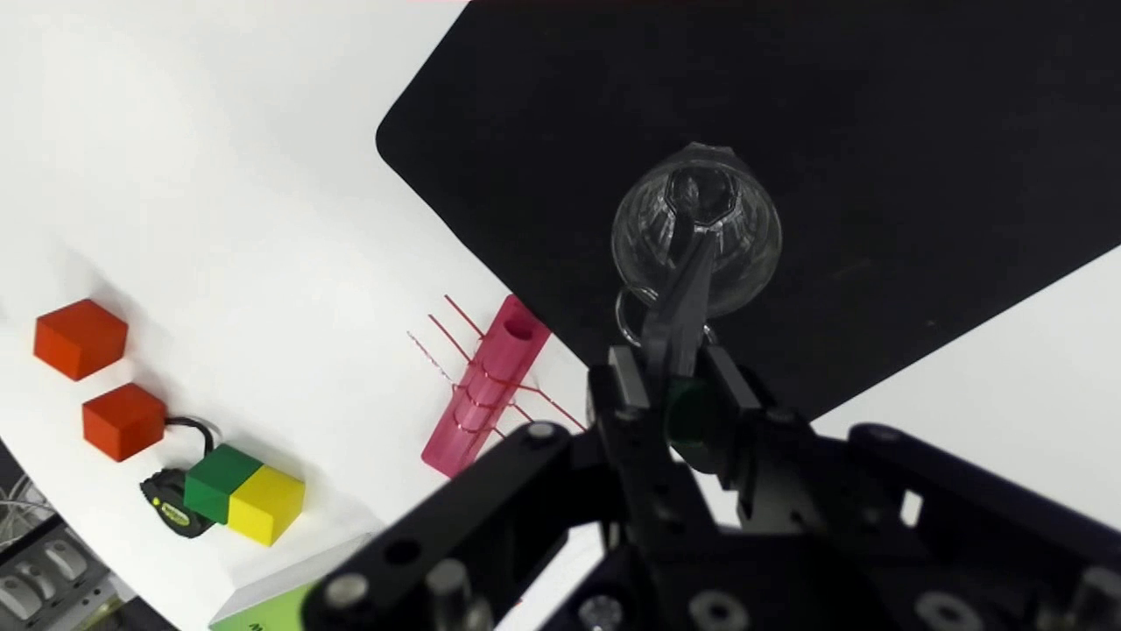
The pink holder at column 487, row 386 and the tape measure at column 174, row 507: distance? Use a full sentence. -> As the crow flies, the pink holder to the tape measure is 41.2 cm.
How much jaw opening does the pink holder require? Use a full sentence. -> A gripper closing on the pink holder needs an opening of about 4.4 cm.
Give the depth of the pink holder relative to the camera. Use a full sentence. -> The pink holder appears at a camera distance of 47.2 cm.
